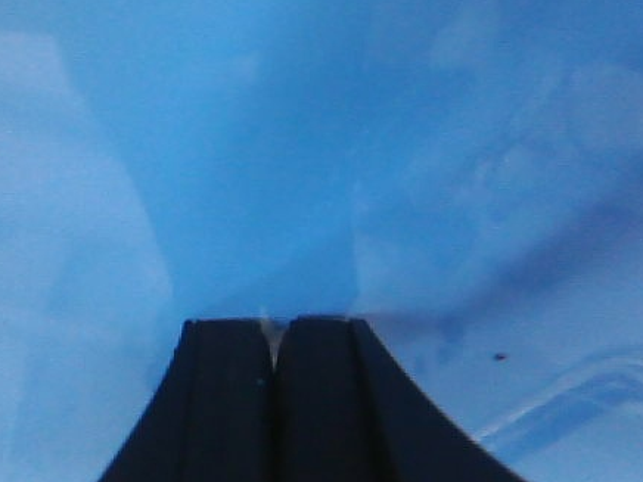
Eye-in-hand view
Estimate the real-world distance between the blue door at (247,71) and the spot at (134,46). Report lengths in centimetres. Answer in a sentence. As the crow flies, the blue door at (247,71) to the spot at (134,46) is 1.5 cm.
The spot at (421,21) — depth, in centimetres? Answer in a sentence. The estimated depth of the spot at (421,21) from the camera is 9.5 cm.
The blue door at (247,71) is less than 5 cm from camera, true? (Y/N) N
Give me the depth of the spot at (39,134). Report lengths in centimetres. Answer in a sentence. Measured from the camera, the spot at (39,134) is 9.5 cm away.
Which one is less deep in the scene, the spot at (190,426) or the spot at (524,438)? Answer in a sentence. Looking at the spot at (190,426) and the spot at (524,438), what sits nearer the lens is the spot at (190,426).
